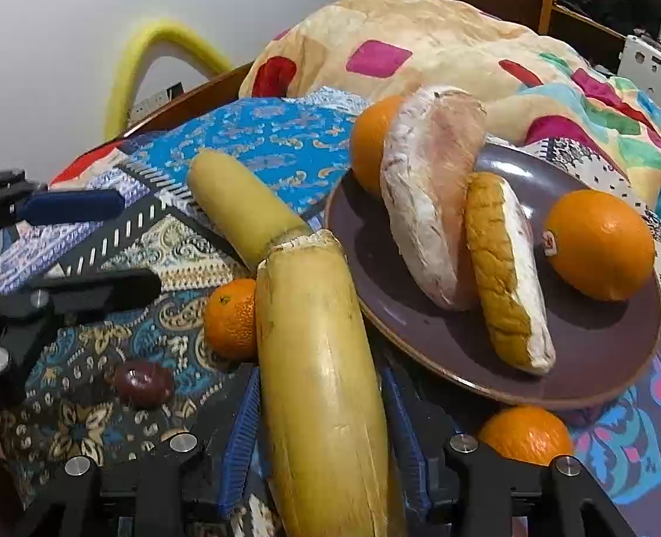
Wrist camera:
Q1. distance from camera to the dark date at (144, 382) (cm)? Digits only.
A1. 12.5

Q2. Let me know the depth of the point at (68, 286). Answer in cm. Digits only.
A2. 9.8

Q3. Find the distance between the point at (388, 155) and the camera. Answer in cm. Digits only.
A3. 13.7

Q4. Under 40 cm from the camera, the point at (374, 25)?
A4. No

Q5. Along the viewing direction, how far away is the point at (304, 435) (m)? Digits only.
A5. 0.090

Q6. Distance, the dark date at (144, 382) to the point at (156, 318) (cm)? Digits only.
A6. 4.3

